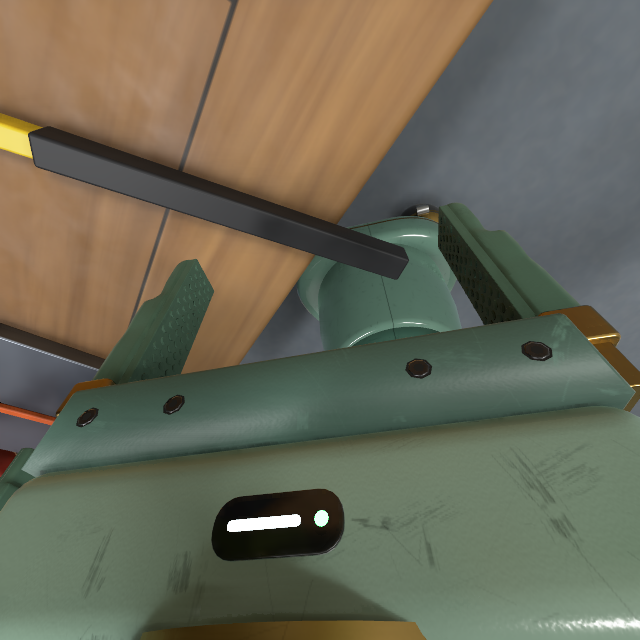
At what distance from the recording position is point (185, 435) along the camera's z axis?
0.198 ft

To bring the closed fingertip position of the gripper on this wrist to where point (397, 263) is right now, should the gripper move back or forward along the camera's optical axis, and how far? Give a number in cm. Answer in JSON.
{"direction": "forward", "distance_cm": 6.2}

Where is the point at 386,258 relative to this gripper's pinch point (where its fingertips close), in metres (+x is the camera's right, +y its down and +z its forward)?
(0.045, -0.009, 0.059)

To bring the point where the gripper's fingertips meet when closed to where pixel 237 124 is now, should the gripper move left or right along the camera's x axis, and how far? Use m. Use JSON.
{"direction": "left", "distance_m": 0.043}

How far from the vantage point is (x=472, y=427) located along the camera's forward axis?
0.049 m

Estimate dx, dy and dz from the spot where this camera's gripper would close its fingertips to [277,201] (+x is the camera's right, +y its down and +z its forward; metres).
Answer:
(-0.025, -0.043, 0.052)

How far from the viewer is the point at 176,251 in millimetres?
223

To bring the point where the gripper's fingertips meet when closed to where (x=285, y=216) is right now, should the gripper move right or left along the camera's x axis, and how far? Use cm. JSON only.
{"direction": "left", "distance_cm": 1.9}

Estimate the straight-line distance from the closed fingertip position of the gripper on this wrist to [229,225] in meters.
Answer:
0.073

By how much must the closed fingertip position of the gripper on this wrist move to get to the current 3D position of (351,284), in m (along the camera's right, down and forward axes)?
(0.076, -0.051, 0.595)

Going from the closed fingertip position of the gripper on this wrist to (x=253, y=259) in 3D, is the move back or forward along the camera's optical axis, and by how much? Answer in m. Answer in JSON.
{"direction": "forward", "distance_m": 0.079}

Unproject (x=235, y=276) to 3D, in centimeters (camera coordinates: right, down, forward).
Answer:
(-6.3, -3.3, 23.8)

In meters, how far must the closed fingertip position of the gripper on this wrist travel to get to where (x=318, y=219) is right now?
0.065

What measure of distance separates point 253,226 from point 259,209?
11 mm

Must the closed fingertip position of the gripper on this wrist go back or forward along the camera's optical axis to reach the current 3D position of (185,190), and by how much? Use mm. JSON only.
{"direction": "forward", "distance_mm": 29}

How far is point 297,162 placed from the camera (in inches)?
7.33

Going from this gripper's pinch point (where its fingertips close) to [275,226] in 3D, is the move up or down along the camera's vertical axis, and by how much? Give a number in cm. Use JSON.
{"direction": "up", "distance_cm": 2.5}

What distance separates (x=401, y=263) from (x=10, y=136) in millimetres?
226

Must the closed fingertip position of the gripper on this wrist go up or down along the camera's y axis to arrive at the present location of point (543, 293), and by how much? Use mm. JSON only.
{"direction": "down", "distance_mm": 25}
